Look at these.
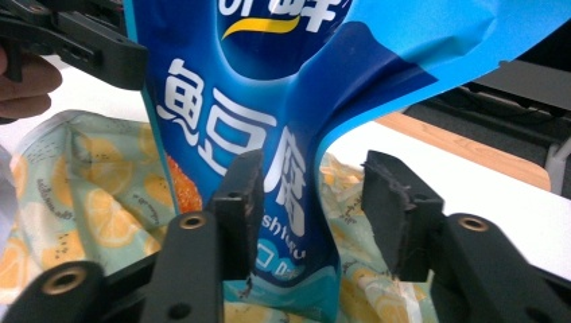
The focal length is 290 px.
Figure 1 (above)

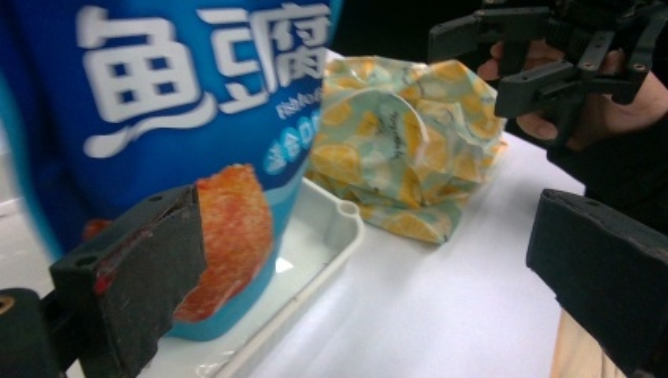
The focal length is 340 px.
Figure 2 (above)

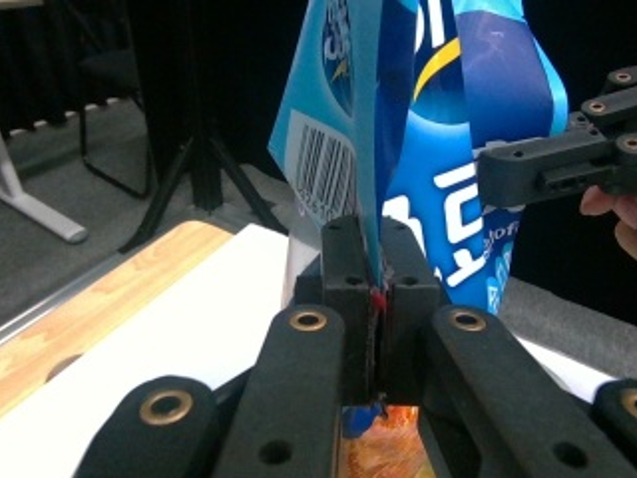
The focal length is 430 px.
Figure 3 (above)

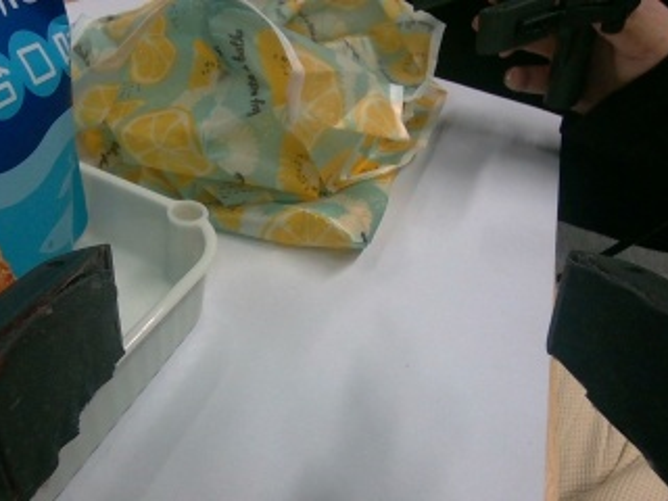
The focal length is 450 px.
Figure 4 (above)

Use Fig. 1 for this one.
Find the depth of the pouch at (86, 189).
19.2 cm

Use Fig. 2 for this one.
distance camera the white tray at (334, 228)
24.7 cm

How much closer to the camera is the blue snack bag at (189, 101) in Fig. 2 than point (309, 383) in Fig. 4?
5.9 cm

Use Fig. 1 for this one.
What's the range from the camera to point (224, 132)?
13.4 cm

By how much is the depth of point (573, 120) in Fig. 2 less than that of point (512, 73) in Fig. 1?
113.1 cm

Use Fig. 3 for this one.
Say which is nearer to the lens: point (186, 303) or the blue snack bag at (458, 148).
The blue snack bag at (458, 148)

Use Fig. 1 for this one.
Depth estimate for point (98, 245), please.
17.6 cm

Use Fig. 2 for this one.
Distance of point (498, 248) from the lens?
30.1 cm

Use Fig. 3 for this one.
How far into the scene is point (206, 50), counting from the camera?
126.3 cm

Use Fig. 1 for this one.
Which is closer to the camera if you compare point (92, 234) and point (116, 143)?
Point (92, 234)

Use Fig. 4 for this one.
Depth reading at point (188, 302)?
16.1 cm

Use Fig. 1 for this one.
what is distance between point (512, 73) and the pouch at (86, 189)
175.8 cm

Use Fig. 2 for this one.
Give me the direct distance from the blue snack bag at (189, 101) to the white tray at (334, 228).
15.1 cm

